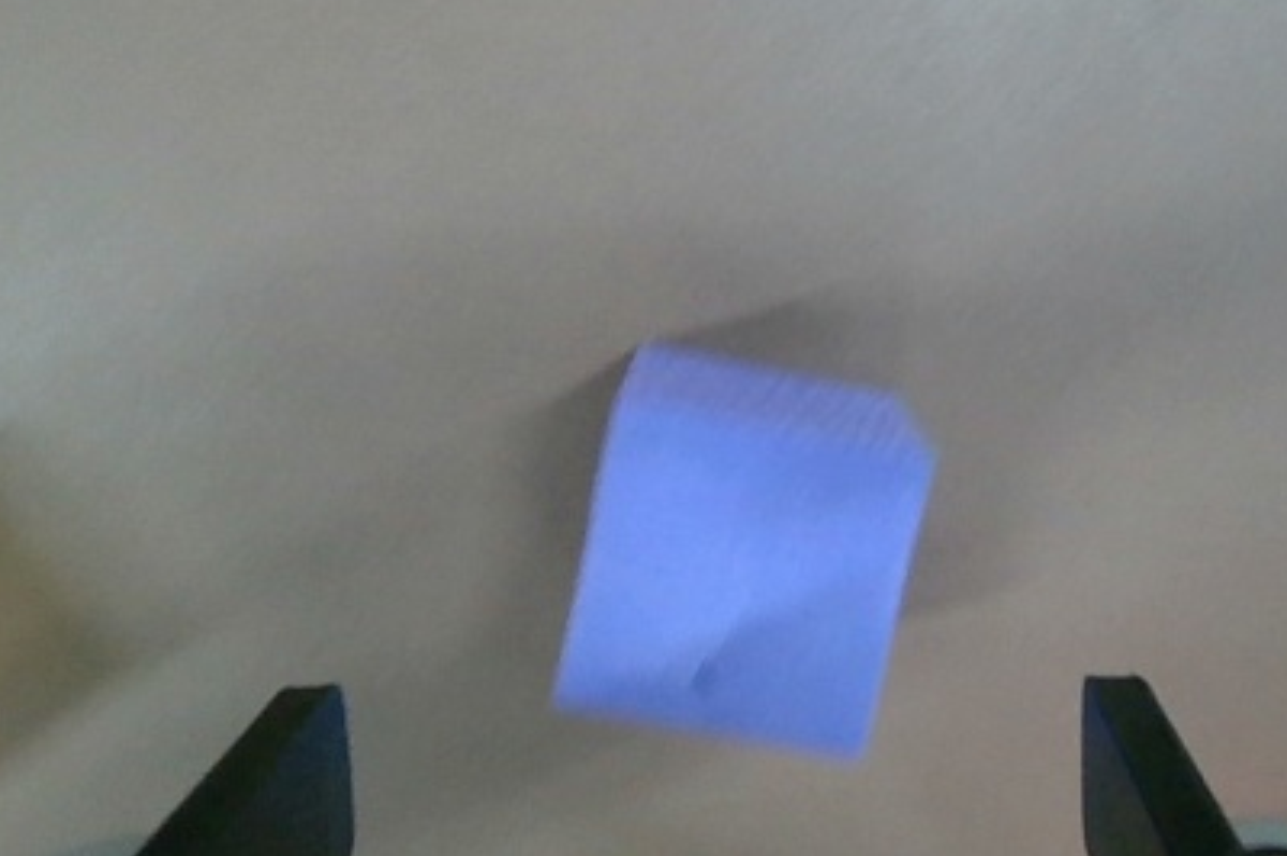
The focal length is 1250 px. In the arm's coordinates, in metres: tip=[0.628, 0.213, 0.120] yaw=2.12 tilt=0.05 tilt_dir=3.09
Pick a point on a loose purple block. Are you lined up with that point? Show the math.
Loose purple block: at (744, 555)
Where the gripper would land: (726, 550)
Error right in the image ~ 0.003 m
Error up in the image ~ -0.001 m
Image right, in the arm's axes = (cos(yaw), sin(yaw)) = (cos(2.12), sin(2.12)) = (-0.522, 0.853)
Image up, in the arm's axes = (-sin(yaw), cos(yaw)) = (-0.853, -0.522)
Move = error right * image right + error up * image up = 0.003 * (-0.522, 0.853) + (-0.001) * (-0.853, -0.522) = (-0.001, 0.003) m
New position = tip + move = (0.628, 0.213) + (-0.001, 0.003) = (0.627, 0.216) m
Distance to move = sqrt((-0.001)**2 + 0.003**2) = 0.003 m
Lined up (within 0.02 m)? 0.003 < 0.02, so yes
